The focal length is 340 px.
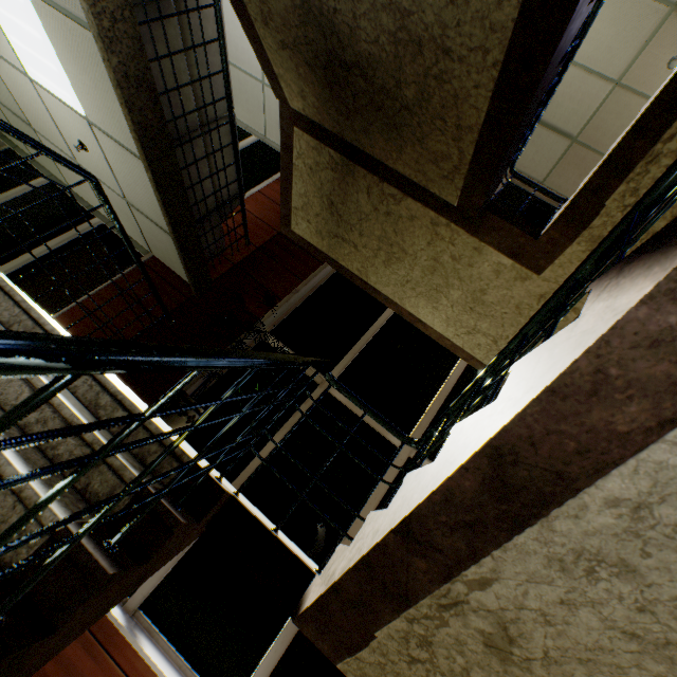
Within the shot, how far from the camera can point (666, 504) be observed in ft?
2.42

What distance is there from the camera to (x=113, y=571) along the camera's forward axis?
1.04 metres

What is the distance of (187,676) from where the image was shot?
3170 mm

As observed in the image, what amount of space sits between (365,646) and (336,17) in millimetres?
3521

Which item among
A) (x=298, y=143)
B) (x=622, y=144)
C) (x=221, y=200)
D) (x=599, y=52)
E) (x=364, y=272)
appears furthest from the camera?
(x=599, y=52)

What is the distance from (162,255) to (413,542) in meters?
5.10

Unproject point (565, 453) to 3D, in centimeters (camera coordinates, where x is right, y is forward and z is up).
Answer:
(54, 80, -27)

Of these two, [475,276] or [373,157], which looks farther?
[475,276]

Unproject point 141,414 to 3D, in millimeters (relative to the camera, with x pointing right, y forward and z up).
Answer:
(-469, 805, -180)

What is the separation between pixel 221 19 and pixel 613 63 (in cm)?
655

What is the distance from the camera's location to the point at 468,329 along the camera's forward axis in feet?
15.1

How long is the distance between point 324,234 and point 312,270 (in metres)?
0.63

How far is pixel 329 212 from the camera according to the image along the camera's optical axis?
475cm

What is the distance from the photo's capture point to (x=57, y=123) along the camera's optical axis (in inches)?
159

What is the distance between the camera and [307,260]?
5.58 m

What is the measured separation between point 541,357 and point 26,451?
5.95ft

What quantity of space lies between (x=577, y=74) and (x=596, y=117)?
847 mm

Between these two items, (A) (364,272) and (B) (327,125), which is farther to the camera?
(A) (364,272)

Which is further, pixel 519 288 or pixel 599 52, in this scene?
pixel 599 52

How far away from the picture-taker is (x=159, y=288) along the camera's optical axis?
494 centimetres

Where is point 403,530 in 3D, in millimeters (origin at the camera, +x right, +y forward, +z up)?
(208, 1084, -615)

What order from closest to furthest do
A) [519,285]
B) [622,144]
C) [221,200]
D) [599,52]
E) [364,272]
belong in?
[622,144]
[519,285]
[221,200]
[364,272]
[599,52]

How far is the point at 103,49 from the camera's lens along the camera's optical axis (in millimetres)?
2361
